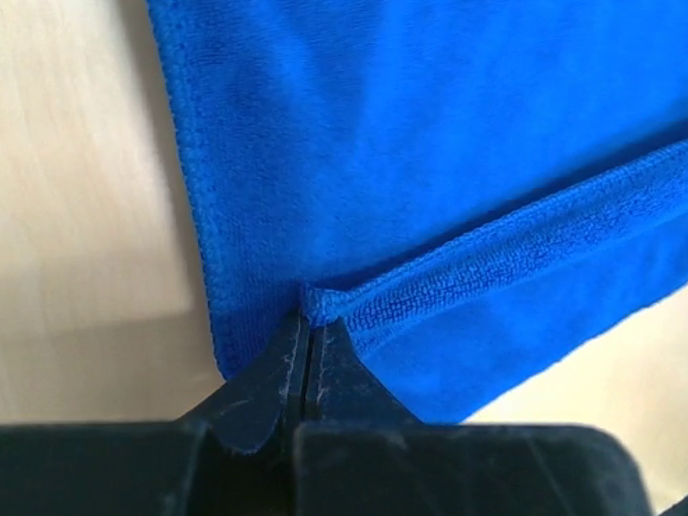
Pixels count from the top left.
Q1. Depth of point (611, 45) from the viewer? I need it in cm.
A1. 17.6

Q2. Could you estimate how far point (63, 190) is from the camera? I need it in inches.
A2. 4.2

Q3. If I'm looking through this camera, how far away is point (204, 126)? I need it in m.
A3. 0.117

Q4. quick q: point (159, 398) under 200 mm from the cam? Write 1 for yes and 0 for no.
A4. 1

